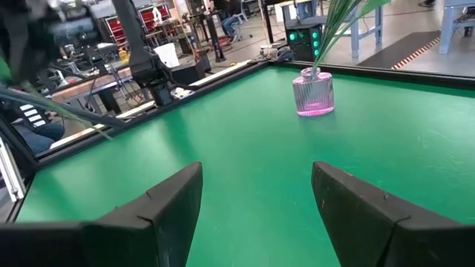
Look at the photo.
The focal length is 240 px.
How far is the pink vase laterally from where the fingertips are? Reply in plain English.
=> Close to 12.4 cm to the right.
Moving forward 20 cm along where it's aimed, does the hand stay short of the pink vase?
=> Yes.
